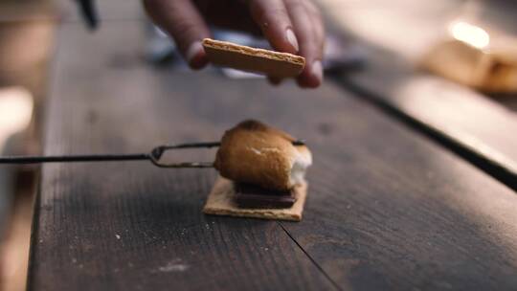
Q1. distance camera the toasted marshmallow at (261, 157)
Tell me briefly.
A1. Estimated at 48.2 cm.

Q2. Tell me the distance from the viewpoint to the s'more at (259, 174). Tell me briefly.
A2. About 48.4 cm from the camera.

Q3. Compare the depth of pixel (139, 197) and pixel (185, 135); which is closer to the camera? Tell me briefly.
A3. Pixel (139, 197).

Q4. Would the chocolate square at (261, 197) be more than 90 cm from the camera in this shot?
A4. Nope.

